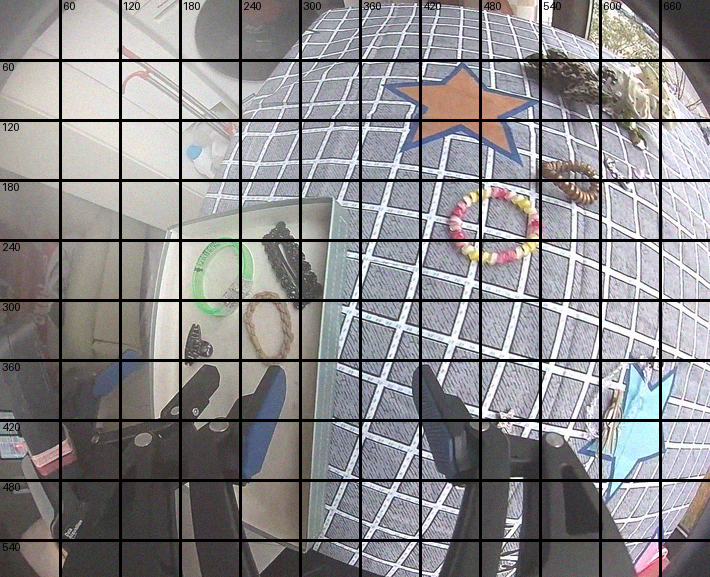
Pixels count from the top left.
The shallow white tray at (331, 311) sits 18.9 cm from the camera.
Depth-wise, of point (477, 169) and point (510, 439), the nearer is point (510, 439).
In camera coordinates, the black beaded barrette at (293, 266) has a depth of 21.9 cm.
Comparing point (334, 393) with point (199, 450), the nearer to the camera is point (199, 450).
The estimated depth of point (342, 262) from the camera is 20.5 cm.
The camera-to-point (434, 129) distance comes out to 20.4 cm.
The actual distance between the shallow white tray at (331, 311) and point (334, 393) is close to 6.6 cm.
